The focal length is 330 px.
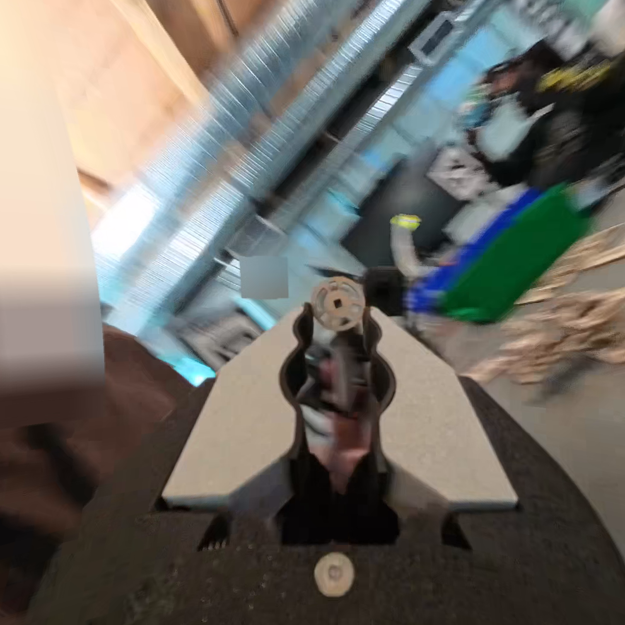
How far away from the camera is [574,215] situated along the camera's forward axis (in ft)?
2.065

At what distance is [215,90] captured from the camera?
9.687ft

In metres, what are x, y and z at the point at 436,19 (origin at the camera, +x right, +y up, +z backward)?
(1.704, 3.853, -4.777)

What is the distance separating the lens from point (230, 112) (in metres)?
3.027

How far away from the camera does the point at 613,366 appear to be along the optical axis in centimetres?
27.1

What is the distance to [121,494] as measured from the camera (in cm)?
6.5

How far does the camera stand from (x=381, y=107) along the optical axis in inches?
196.10

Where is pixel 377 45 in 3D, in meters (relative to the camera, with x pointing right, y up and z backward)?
(0.718, 2.729, -3.745)

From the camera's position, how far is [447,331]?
3.192 ft

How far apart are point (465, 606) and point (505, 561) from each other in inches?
0.50

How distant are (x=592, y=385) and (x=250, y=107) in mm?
3479

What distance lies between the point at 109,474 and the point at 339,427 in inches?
7.39

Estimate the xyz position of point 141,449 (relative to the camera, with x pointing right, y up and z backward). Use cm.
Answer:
(-3.7, -3.1, -7.4)

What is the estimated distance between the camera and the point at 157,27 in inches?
99.68

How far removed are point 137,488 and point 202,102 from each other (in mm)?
3434

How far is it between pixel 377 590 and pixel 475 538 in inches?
0.81

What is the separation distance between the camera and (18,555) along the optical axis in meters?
0.200

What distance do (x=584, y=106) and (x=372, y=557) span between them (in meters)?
1.714
